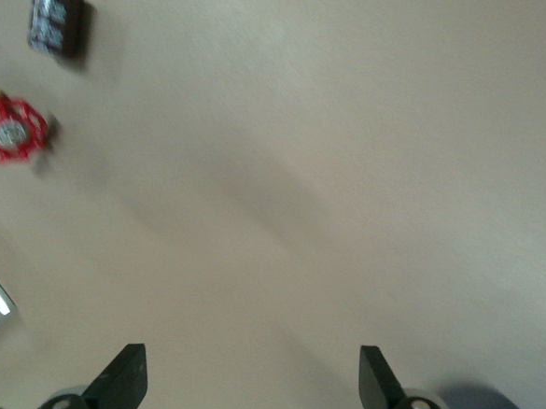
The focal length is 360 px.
- What's the left-right and up-down distance between where the gripper is pointing and the dark brown electrolytic capacitor at (53,35) (millimeters)?
- Left 149 millimetres, up 191 millimetres
- What's the left-right and up-down distance between where the gripper is pointing and the red handwheel at (9,130) (millimeters)?
- Left 190 millimetres, up 126 millimetres
- how much further does the gripper need to advance to be level with the dark brown electrolytic capacitor at (53,35)
(in millimeters)
- 109 millimetres
